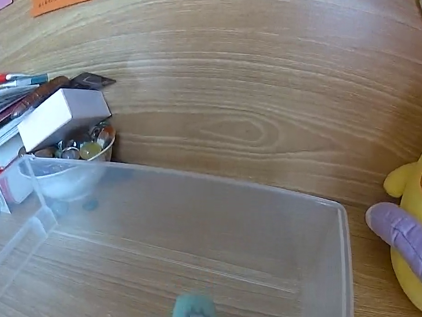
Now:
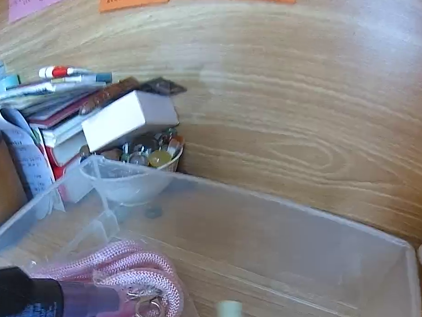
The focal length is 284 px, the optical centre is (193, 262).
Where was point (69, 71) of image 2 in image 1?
[8, 77]
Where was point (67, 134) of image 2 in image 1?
[4, 138]
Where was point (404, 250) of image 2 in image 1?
[336, 211]
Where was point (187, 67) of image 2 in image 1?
[115, 59]
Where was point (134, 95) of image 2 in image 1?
[61, 92]
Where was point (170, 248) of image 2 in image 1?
[104, 236]
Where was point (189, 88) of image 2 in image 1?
[118, 79]
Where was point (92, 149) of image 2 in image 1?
[28, 149]
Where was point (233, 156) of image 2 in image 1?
[167, 141]
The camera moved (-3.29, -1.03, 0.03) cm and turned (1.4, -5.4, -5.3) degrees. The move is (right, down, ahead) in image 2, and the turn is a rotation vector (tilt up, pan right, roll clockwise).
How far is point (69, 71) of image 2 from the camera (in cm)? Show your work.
In image 1: (8, 77)
Lens distortion: too large to triangulate
Depth by eye ≈ 26.0 cm
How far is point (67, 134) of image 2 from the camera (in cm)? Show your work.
In image 1: (4, 138)
Lens distortion: too large to triangulate
Depth by eye ≈ 24.4 cm
